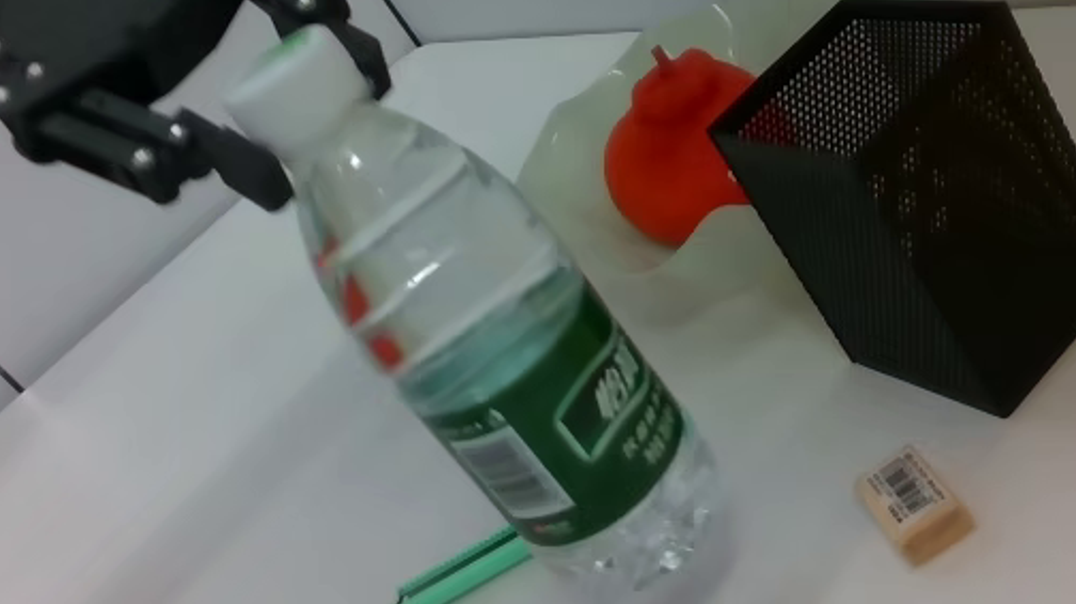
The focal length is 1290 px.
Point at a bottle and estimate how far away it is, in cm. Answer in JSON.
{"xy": [515, 389], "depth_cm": 34.9}
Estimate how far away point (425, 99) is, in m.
0.957
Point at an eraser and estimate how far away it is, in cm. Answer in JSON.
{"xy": [914, 502], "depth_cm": 38.3}
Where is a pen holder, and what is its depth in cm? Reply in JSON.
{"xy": [931, 197], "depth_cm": 37.7}
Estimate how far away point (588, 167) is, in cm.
61.5
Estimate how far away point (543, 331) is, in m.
0.351
